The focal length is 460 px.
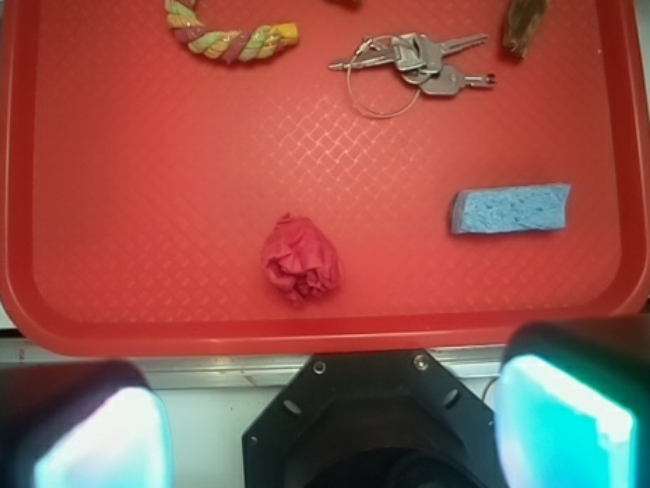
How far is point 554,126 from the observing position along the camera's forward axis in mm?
297

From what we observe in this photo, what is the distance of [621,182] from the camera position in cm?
29.4

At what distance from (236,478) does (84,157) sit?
227mm

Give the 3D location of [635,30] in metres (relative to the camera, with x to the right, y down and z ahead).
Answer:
(0.210, -0.145, 0.288)

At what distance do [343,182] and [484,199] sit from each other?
8.7 cm

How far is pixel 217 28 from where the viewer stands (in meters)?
0.295

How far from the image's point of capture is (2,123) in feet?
0.928

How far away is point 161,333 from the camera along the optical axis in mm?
287

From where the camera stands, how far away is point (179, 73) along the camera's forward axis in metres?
0.295

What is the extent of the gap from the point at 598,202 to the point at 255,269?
231mm

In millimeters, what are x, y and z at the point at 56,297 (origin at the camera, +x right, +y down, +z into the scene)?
(-172, 34, 293)

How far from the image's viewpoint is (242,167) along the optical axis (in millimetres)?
294

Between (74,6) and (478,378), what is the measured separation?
36.2 cm

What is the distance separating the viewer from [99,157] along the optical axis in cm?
29.4

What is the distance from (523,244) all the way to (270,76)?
197 millimetres

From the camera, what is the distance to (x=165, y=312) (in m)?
0.294

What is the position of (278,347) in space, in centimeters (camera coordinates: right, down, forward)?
(-2.8, 6.3, 28.4)

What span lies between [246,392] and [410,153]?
0.603 ft
